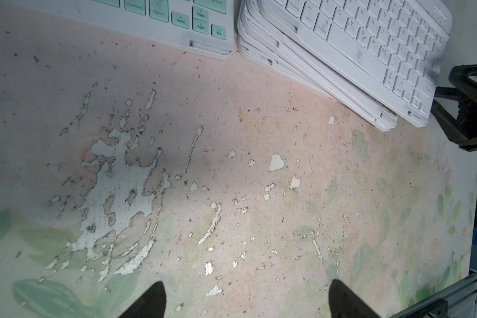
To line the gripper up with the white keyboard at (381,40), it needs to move 15.0 centimetres right.
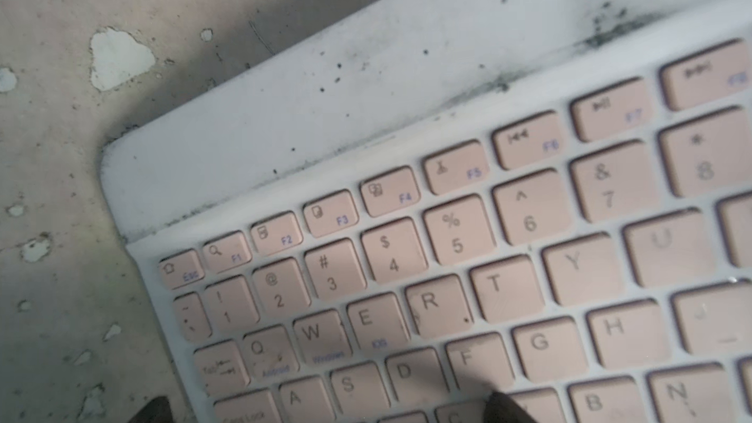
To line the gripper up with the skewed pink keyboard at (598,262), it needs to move 6.1 centimetres right.
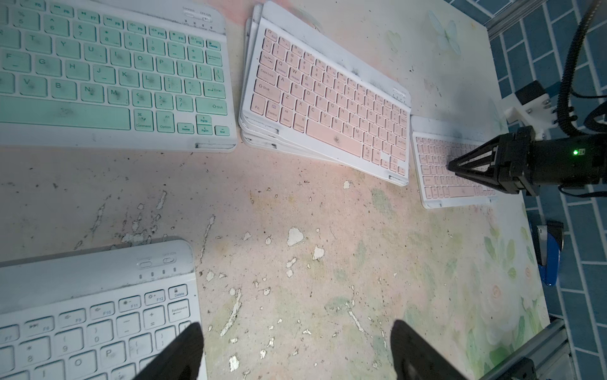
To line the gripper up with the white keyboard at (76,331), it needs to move 16.1 centimetres left.
